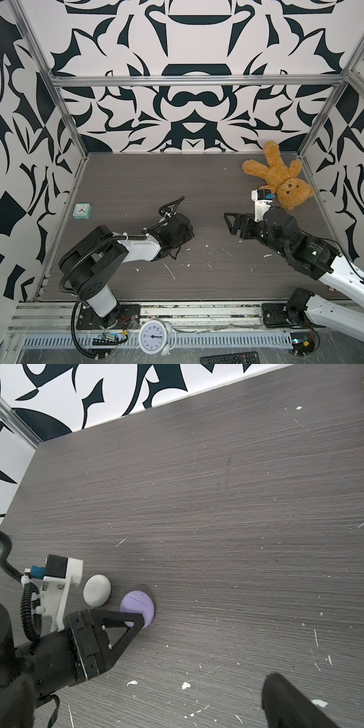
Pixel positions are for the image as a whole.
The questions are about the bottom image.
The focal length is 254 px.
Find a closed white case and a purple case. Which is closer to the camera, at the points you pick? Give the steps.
Closed white case: at (97, 590), depth ≈ 41.1 cm
Purple case: at (139, 607), depth ≈ 35.0 cm
Depths: 35.0 < 41.1
Answer: purple case
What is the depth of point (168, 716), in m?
0.30
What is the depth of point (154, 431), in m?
0.56
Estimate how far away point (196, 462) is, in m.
0.46
